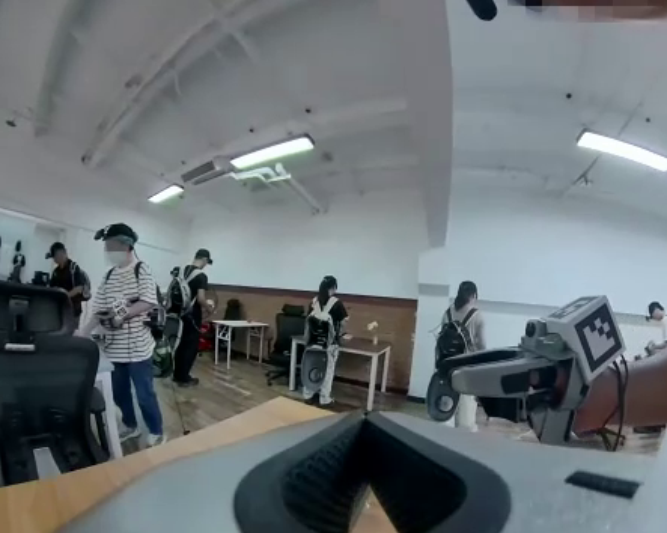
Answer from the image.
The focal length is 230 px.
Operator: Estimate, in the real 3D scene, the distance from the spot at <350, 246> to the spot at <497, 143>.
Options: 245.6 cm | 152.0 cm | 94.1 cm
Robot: 245.6 cm
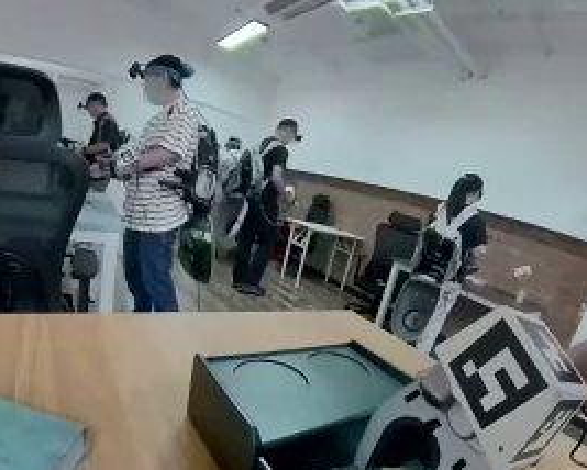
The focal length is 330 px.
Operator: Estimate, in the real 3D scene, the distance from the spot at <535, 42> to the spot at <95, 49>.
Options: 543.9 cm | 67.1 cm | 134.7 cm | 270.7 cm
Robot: 543.9 cm
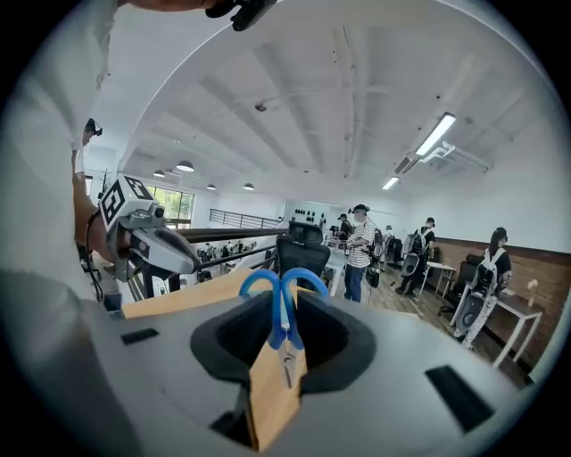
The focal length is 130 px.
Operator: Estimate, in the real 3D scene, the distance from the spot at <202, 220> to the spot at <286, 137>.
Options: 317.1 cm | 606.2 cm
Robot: 606.2 cm
